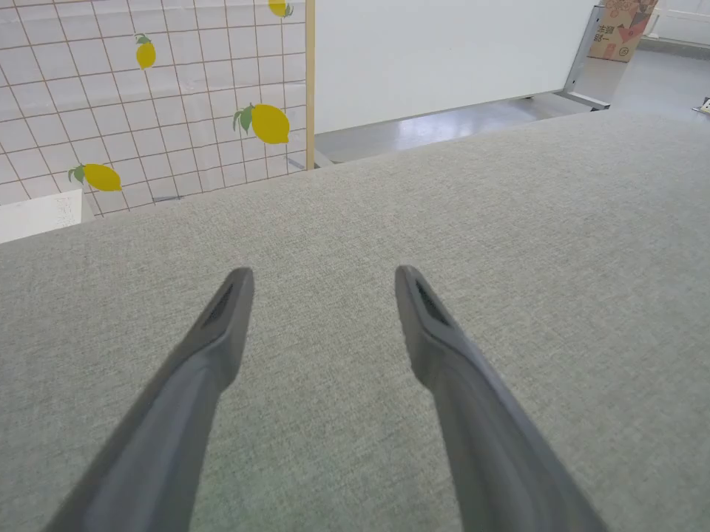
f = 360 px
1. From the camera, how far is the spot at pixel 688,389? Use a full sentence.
The camera is separated from the spot at pixel 688,389 by 6 inches.
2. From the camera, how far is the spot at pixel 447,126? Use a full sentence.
The camera is separated from the spot at pixel 447,126 by 50 inches.
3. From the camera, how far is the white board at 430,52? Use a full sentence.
The camera is separated from the white board at 430,52 by 40 inches.
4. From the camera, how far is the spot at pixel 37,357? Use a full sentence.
The camera is separated from the spot at pixel 37,357 by 6 inches.
